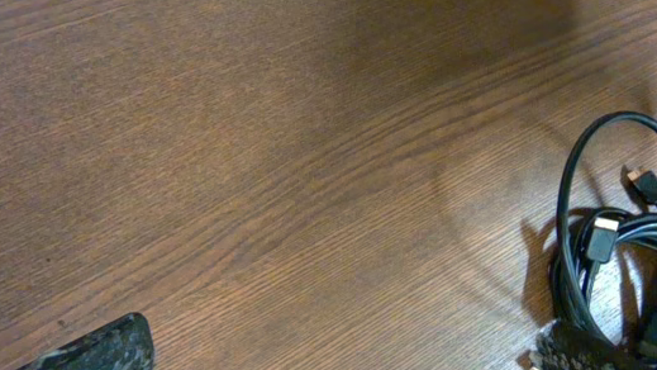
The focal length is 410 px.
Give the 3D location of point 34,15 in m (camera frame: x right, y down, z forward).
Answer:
(-0.168, -0.097, 0.248)

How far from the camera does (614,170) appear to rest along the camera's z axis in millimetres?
284

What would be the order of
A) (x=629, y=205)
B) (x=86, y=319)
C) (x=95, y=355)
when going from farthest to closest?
(x=629, y=205) → (x=86, y=319) → (x=95, y=355)

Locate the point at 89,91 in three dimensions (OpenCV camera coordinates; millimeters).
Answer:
(-136, -53, 243)

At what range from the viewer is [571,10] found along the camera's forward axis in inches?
12.02

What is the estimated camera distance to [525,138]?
0.278 m

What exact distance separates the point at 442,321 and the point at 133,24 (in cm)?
25.8

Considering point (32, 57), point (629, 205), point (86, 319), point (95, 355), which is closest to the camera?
point (95, 355)

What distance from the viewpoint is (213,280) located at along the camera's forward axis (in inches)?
9.14

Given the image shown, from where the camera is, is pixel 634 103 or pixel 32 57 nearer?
pixel 32 57

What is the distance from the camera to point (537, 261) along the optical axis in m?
0.262

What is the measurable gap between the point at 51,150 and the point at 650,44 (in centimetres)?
42.5

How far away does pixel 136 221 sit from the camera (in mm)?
233

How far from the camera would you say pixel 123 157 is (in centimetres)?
23.9

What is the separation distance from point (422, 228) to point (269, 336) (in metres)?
0.111

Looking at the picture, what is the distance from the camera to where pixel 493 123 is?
0.908ft

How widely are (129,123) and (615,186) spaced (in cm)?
32.5

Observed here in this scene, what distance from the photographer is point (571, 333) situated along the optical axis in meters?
0.083

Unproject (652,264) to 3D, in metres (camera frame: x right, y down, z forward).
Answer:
(0.231, 0.056, 0.274)

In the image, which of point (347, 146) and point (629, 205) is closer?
point (347, 146)

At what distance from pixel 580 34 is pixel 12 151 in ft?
1.252

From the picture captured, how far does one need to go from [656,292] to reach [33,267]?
388mm

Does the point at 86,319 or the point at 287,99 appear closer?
the point at 86,319
